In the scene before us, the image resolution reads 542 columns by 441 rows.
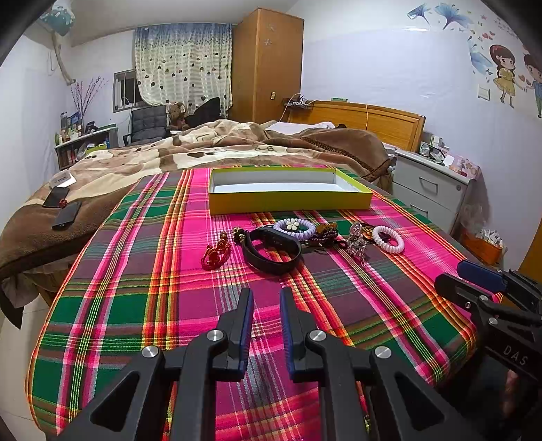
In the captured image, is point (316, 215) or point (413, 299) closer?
point (413, 299)

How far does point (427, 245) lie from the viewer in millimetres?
273

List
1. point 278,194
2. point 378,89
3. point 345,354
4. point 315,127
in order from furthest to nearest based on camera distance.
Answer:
point 315,127 → point 378,89 → point 278,194 → point 345,354

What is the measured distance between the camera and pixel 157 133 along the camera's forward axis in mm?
2086

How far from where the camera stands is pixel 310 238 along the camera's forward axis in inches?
9.97

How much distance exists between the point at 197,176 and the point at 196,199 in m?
0.15

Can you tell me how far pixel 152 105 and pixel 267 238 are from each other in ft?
8.84

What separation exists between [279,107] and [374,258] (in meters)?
2.24

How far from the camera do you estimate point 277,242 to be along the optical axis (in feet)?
0.79

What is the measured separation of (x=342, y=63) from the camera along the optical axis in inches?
58.85

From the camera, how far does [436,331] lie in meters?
0.14

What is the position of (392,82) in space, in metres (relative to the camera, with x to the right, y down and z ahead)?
(0.904, -1.057, 1.166)

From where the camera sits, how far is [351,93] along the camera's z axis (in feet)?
5.00

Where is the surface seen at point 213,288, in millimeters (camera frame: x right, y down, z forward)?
(-53, 61, 184)

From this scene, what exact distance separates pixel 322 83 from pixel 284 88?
1.433ft

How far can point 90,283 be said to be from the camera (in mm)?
161

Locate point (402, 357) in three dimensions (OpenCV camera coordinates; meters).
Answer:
(0.106, 0.105, 0.119)

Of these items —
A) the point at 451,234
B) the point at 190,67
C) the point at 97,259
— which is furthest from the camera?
the point at 190,67

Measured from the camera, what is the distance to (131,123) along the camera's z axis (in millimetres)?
1977

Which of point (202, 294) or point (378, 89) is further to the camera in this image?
point (378, 89)

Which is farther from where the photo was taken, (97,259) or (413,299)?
(97,259)

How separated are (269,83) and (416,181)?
1792 mm

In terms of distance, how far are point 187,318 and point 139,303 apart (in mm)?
51
